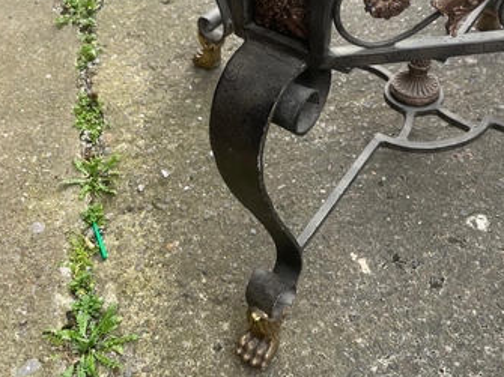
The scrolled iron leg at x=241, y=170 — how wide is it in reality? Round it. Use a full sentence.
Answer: The real-world width of the scrolled iron leg at x=241, y=170 is close to 13 cm.
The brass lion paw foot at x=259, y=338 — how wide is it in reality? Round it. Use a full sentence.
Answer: The real-world width of the brass lion paw foot at x=259, y=338 is close to 5 cm.
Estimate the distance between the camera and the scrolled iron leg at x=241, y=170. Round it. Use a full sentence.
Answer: The camera sees the scrolled iron leg at x=241, y=170 at a depth of 108 cm.
